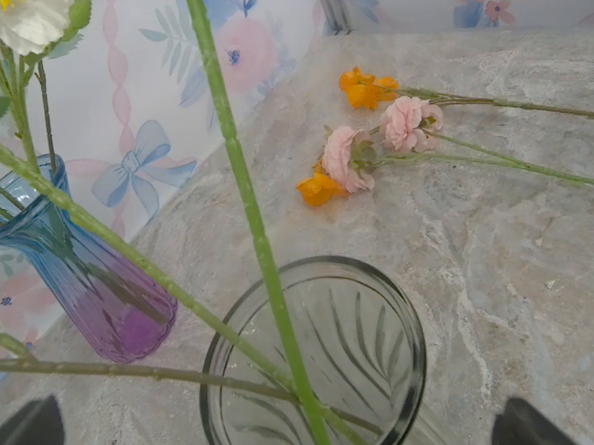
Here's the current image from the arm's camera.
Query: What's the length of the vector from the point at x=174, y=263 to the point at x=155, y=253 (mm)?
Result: 48mm
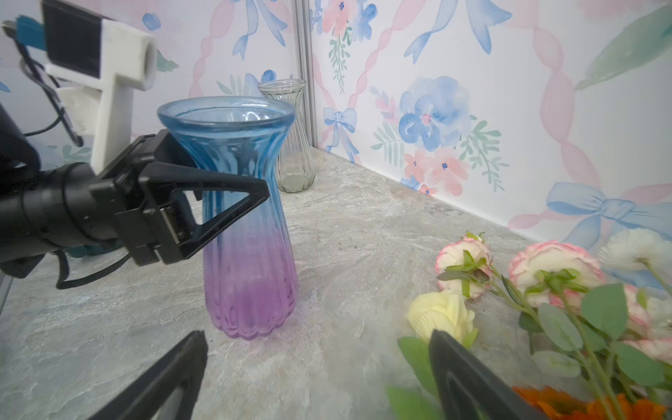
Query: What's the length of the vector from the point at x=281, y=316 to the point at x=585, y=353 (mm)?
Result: 283mm
